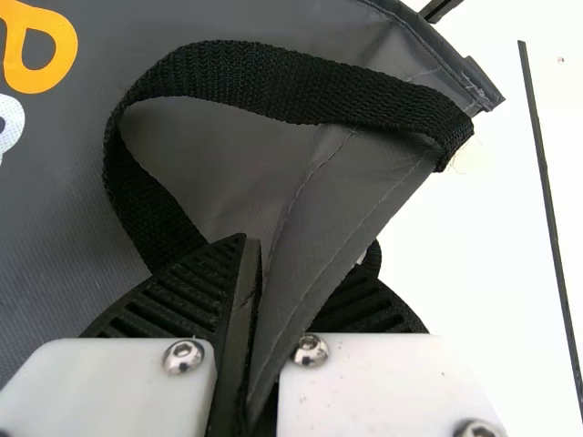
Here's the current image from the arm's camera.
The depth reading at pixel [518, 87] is 49.8 centimetres.
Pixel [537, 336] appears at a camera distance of 45.5 centimetres.
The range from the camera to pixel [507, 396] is 42.6 centimetres.
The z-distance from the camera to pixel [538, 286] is 46.5 centimetres.
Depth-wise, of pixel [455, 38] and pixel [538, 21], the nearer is pixel [455, 38].
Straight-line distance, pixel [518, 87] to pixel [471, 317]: 33.0 centimetres.
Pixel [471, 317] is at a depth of 41.6 centimetres.
